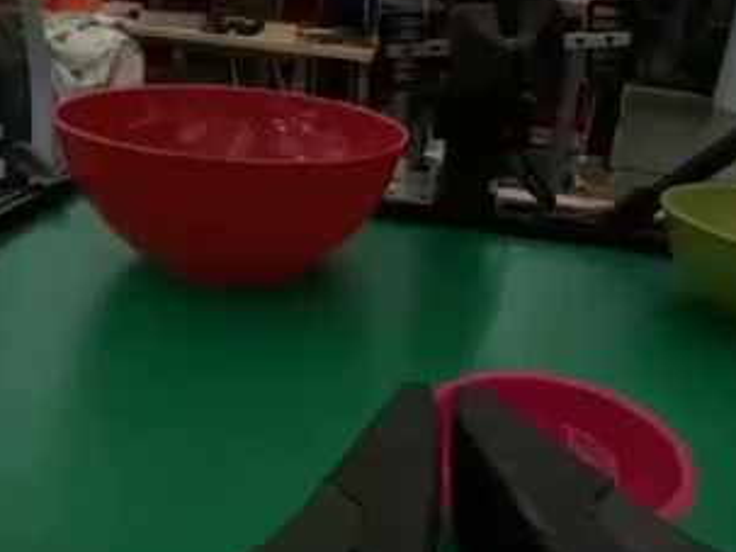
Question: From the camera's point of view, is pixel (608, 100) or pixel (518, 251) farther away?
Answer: pixel (608, 100)

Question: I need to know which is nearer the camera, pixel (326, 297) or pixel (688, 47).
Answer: pixel (326, 297)

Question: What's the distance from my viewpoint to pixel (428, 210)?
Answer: approx. 764 millimeters

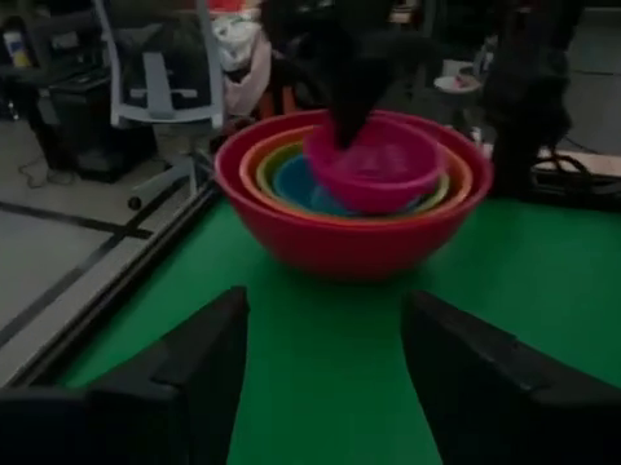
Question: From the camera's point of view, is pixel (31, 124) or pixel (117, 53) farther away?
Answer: pixel (31, 124)

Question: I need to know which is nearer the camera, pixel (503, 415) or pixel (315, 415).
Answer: pixel (503, 415)

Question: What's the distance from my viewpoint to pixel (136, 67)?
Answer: approx. 1749 millimeters

